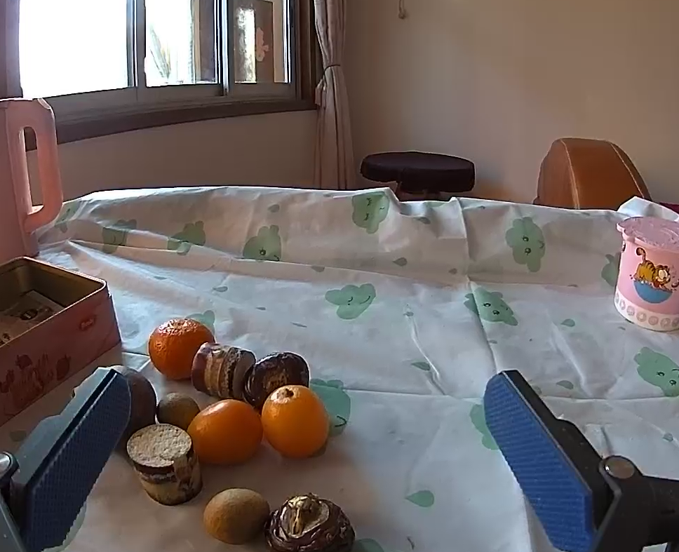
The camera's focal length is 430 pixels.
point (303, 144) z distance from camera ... 235.2 centimeters.
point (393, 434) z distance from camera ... 23.4 centimeters.
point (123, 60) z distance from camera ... 132.8 centimeters.
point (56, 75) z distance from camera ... 109.4 centimeters.
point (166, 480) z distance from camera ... 17.2 centimeters.
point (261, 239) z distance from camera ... 47.3 centimeters.
